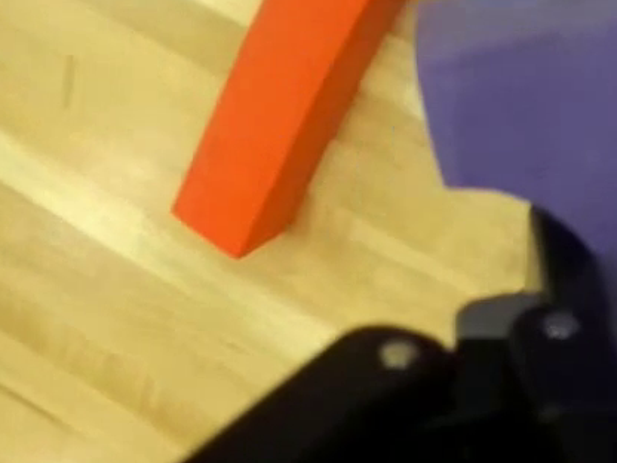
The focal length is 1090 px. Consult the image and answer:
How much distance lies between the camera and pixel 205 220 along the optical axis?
45.1 centimetres

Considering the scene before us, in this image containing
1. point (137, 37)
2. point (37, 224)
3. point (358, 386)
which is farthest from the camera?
point (37, 224)

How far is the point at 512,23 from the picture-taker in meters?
0.152

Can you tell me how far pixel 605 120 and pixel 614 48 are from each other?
10 millimetres

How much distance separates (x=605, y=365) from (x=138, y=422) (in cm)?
46.3

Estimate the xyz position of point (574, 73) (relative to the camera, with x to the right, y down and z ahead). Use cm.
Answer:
(3.7, -2.2, 14.6)

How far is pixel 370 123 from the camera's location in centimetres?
44.2

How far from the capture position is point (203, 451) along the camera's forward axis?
0.106m

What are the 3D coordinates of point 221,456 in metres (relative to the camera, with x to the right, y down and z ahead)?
(-0.008, 0.021, 0.105)

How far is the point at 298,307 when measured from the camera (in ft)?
1.604

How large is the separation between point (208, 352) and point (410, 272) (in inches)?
4.62

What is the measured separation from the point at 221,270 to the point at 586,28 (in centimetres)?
37.0

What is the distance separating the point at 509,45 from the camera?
0.482 ft

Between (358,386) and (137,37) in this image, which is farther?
(137,37)

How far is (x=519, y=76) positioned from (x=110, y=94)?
14.83 inches

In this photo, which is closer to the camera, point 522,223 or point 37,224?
point 522,223

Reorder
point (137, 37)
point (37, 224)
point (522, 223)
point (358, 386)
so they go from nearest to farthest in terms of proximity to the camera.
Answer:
point (358, 386) < point (522, 223) < point (137, 37) < point (37, 224)

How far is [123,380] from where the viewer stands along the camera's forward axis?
0.555m

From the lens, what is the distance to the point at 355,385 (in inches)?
4.49

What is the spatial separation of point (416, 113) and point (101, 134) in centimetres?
15.9

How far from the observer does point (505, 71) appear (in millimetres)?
148

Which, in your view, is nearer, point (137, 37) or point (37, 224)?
point (137, 37)

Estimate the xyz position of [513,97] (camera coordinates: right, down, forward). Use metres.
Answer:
(0.029, -0.019, 0.149)
